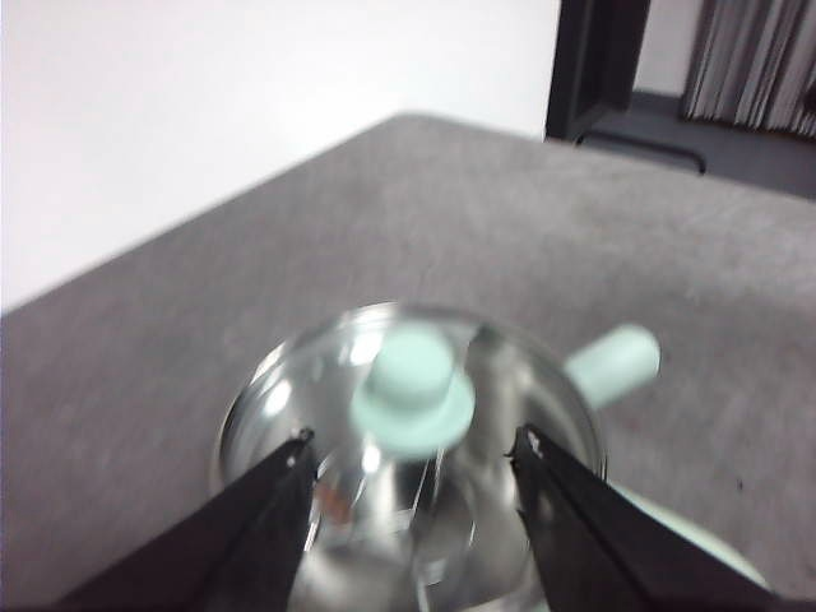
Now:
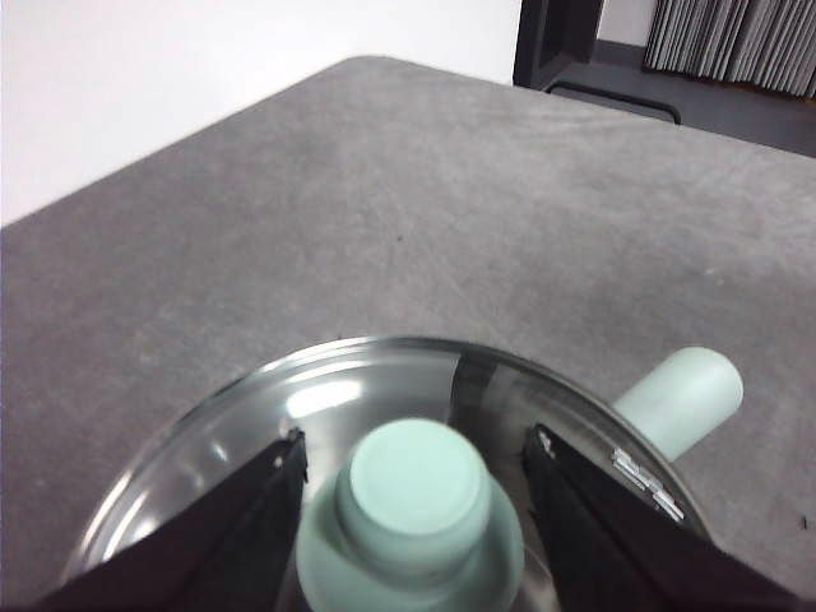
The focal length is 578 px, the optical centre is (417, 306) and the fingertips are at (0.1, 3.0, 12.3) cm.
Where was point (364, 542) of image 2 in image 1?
[387, 390]
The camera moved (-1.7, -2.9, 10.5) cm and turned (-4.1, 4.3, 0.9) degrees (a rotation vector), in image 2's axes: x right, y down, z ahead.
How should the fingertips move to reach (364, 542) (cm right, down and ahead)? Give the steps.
Same point in image 1: (387, 390)
Lens distortion: small
With the camera's turn undone = (387, 390) rotated by (4.1, -4.3, -0.9) degrees = (345, 349)
Parallax in y = 349 - 542 = -193 px
Pixels from centre = 349 - 306 = 43 px
Depth = (focal length * move down - pixels from centre * move ahead) / parallax = (578 * (-2.9) - 43 * 10.5) / (-193) = (-1676.2 - 451.5) / (-193) = -2127.7 / (-193) = 11.0 cm
Right of the camera = (x - centre x) * depth / focal length = (364 - 417) * 11.0 / 578 = -1.0 cm
Down from the camera = (y - centre y) * depth / focal length = (542 - 306) * 11.0 / 578 = 4.5 cm
From the fingertips = (right, down, depth) - fingertips = (-1.0, 4.5, 11.0) - (0.1, 3.0, 12.3) = (-1.1, 1.5, -1.3) cm
Is that point where the fingertips would close? yes
